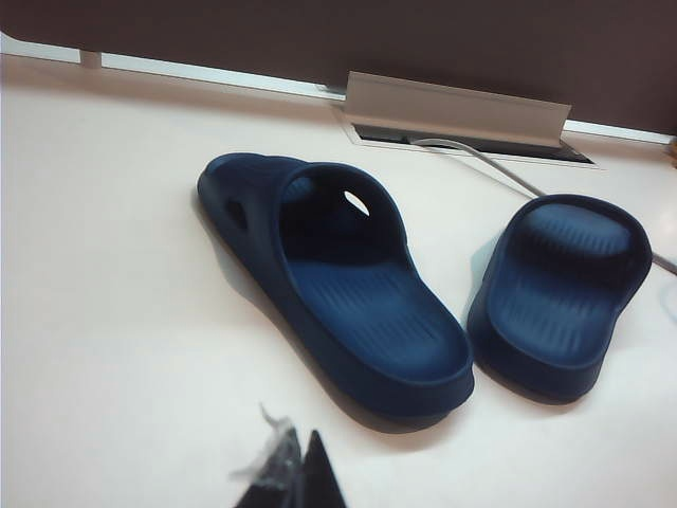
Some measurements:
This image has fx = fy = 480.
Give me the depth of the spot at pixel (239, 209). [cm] The distance from the camera to the spot at pixel (239, 209) is 34.3 cm.
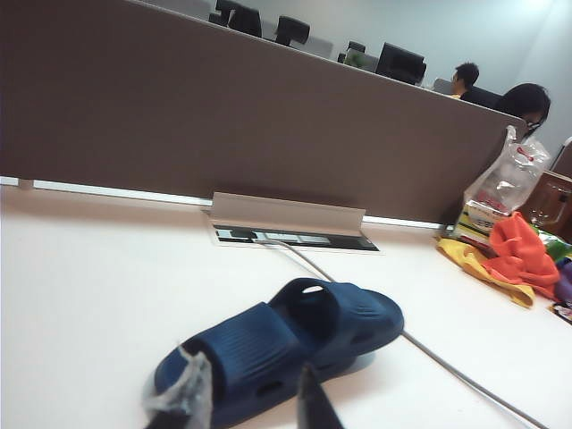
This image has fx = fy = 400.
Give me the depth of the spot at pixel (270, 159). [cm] The distance from the camera to the spot at pixel (270, 159) is 81.6 cm.
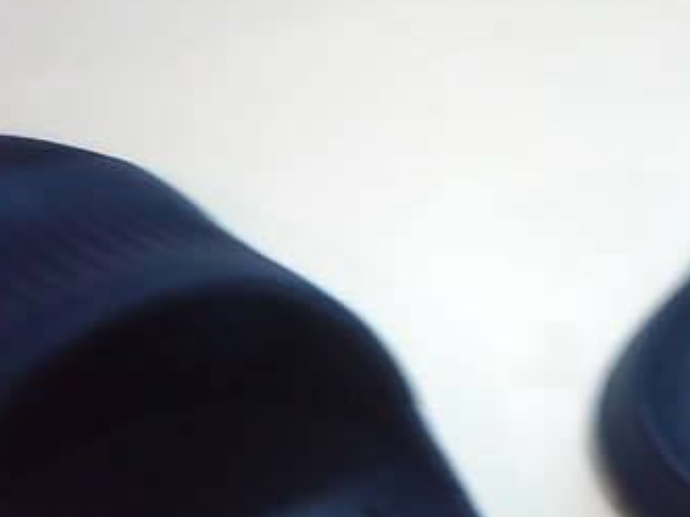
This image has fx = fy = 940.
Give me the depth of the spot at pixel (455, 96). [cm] The distance from the camera to the spot at pixel (455, 96) is 35.1 cm.
